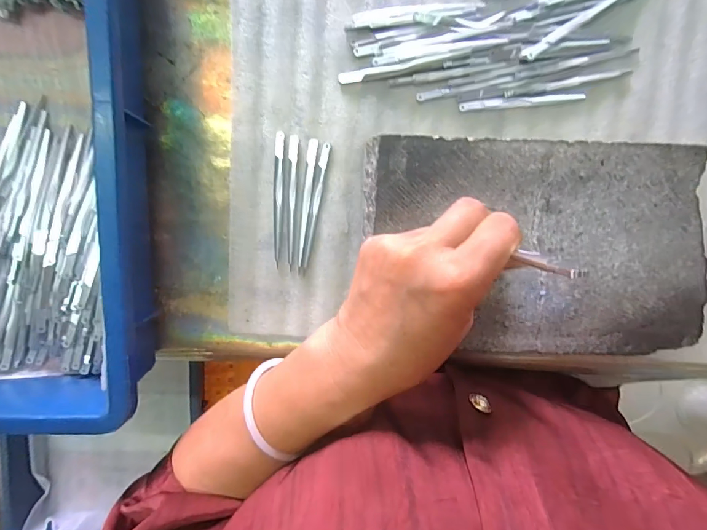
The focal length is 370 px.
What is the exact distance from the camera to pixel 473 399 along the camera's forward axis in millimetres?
226

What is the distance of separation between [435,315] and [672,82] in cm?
31.6

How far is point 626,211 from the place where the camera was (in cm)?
26.2

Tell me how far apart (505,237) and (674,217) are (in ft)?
0.586

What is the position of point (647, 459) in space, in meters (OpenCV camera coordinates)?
(0.149, 0.099, 0.190)

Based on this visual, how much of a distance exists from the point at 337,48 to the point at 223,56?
0.300 feet

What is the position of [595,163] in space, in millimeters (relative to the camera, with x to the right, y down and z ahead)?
(167, -70, 258)

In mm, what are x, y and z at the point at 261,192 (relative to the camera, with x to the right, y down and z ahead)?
(-76, -60, 309)

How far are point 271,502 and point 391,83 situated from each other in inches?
11.80

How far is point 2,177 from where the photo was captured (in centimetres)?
28.8

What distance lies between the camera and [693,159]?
0.260 meters

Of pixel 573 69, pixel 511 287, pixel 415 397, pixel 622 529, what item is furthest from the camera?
pixel 573 69

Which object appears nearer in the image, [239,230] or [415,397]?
[415,397]

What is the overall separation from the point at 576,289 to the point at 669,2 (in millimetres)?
249

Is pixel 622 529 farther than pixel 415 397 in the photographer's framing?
No

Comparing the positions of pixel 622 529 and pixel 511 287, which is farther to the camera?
pixel 511 287

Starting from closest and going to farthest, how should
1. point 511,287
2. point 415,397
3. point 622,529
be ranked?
point 622,529
point 415,397
point 511,287

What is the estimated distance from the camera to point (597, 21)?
0.968 feet

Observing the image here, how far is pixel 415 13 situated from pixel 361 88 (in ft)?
0.224

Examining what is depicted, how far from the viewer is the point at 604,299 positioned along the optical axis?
0.884 feet

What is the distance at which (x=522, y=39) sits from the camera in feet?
0.950

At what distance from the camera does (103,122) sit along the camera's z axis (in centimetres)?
22.8

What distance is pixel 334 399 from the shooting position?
20.4cm
